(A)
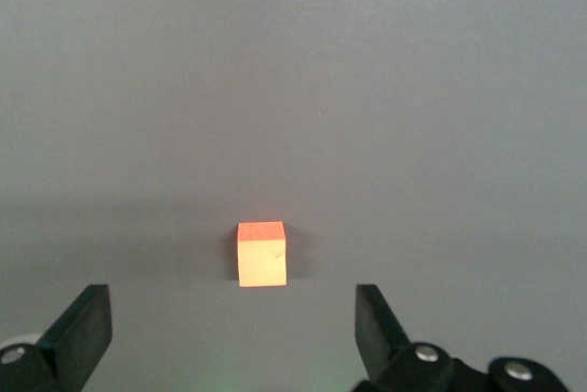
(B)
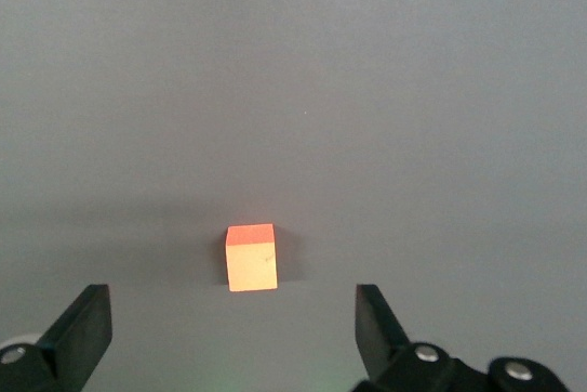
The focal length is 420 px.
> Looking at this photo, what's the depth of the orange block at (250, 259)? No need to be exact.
around 520 mm
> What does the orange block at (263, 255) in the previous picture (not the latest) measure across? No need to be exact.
around 63 mm
